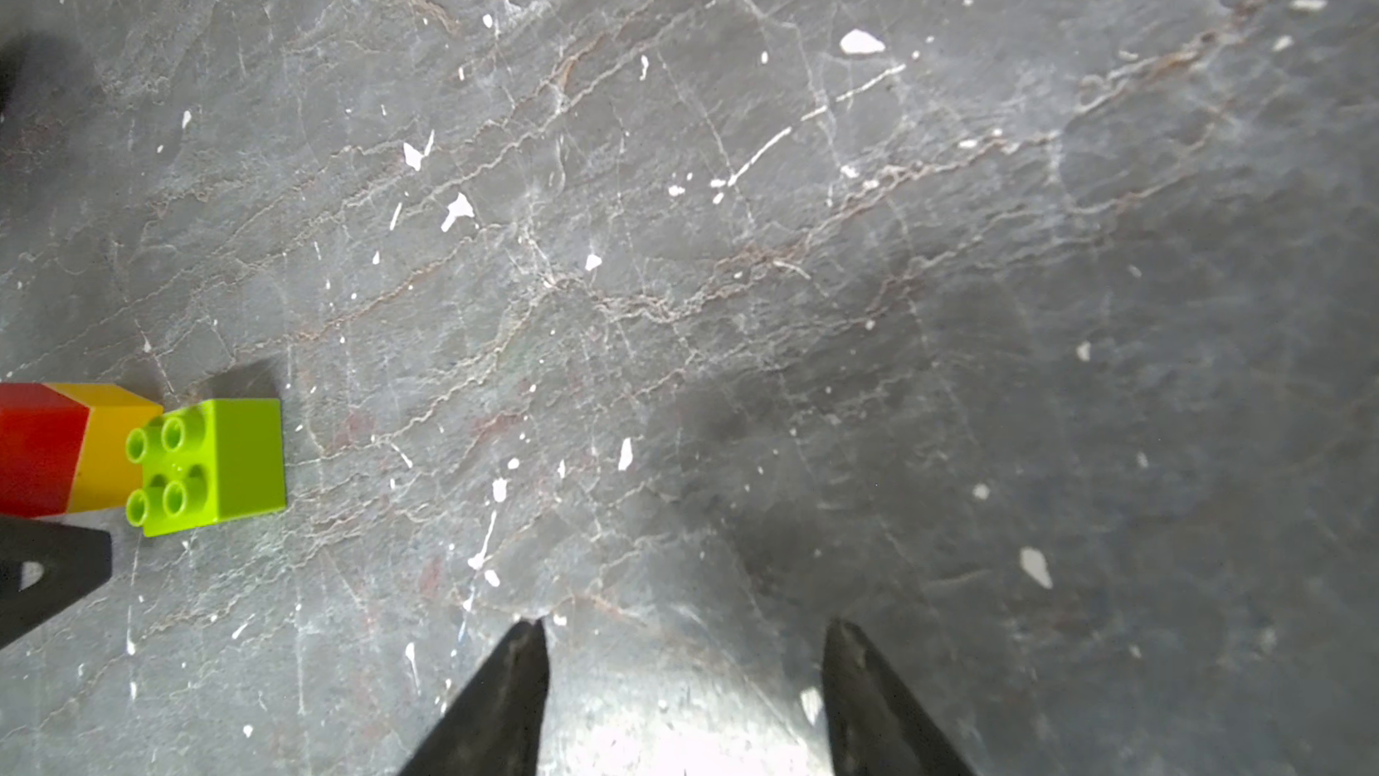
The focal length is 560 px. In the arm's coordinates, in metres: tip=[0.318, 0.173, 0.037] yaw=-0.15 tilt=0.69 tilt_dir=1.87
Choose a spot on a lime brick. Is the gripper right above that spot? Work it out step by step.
Lime brick: at (208, 454)
Where the gripper would land: (737, 598)
Error right in the picture ≈ -0.143 m
Error up in the picture ≈ 0.026 m
Picture right, in the arm's axes = (cos(yaw), sin(yaw)) = (cos(-0.15), sin(-0.15)) = (0.989, -0.149)
Picture up, in the arm's axes = (-sin(yaw), cos(yaw)) = (0.149, 0.989)
Move = error right × picture right + error up × picture up = -0.143 × (0.989, -0.149) + 0.026 × (0.149, 0.989) = (-0.138, 0.047) m
Target = tip + move = (0.318, 0.173) + (-0.138, 0.047) = (0.180, 0.220) m
Length of the move = √((-0.138)² + 0.047²) = 0.146 m
Lined up (within 0.02 m)? 0.146 ≥ 0.02, so no
